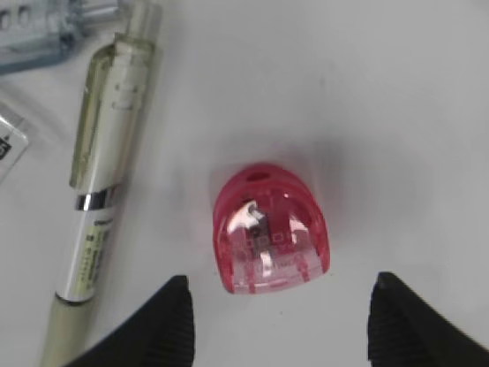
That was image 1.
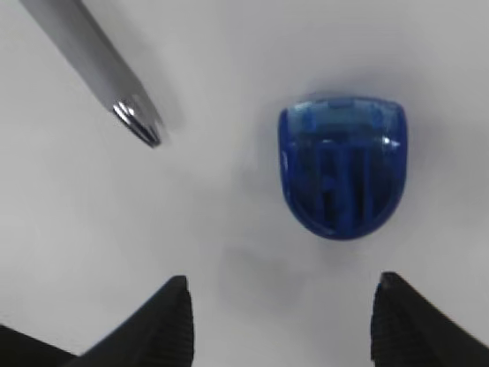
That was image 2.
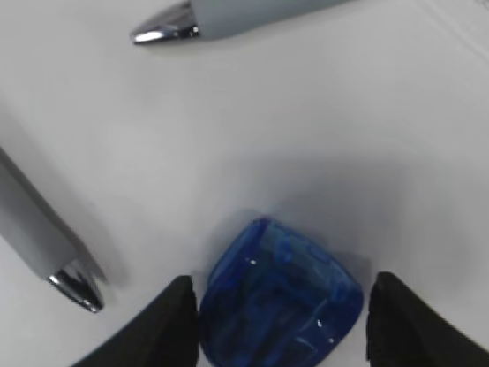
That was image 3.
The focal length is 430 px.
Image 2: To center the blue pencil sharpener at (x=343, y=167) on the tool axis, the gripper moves 2 centimetres right and 3 centimetres up.
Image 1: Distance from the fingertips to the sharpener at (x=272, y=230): 2 centimetres.
